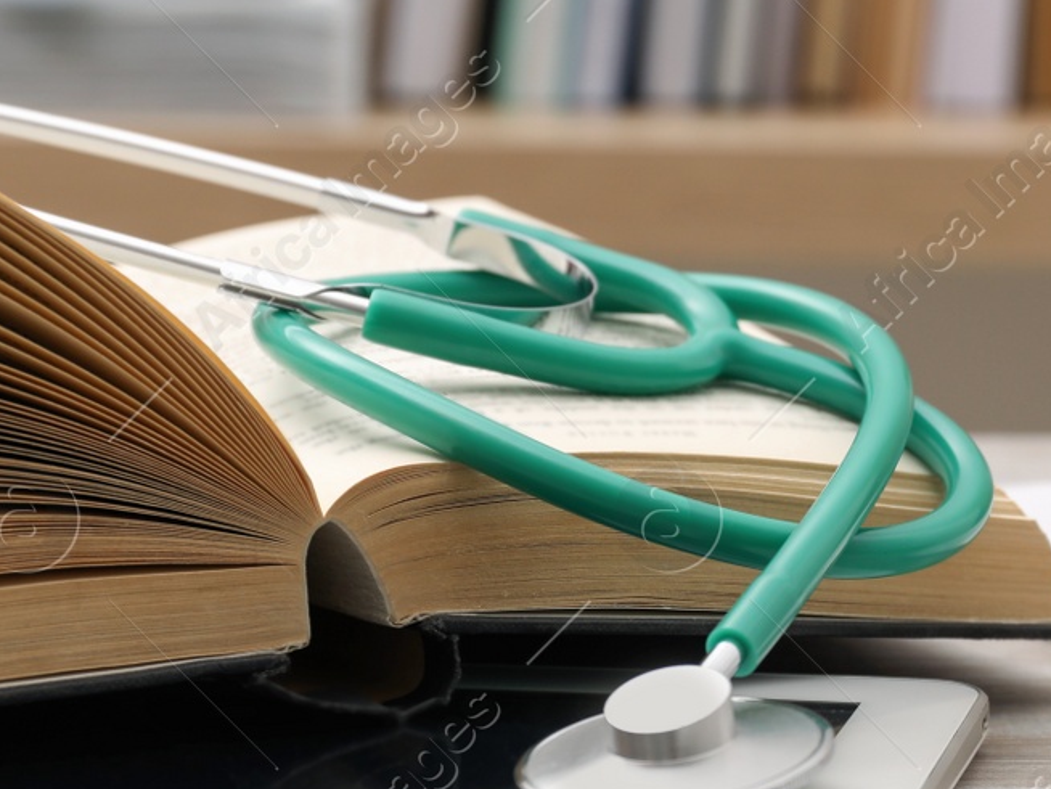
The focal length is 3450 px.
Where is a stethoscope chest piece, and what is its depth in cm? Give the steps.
Pixel: (675, 754)
Edges: (518, 780), (830, 730)
Size in the image = sqrt((830 - 518)**2 + (780 - 730)**2) = 316 px
Real size ~ 4.6 cm
Depth = focal length * real size / size in the image = 3450 * 4.6 / 316 = 50.2 cm
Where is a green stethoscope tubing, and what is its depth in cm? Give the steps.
Pixel: (664, 370)
Edges: (257, 309), (989, 510)
Size in the image = sqrt((989 - 257)**2 + (510 - 309)**2) = 759 px
Real size ~ 12.2 cm
Depth = focal length * real size / size in the image = 3450 * 12.2 / 759 = 55.5 cm
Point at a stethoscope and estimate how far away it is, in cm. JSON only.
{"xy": [531, 331], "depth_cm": 56.4}
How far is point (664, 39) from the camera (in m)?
1.341
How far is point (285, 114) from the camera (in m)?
1.280
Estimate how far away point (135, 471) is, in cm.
51.4
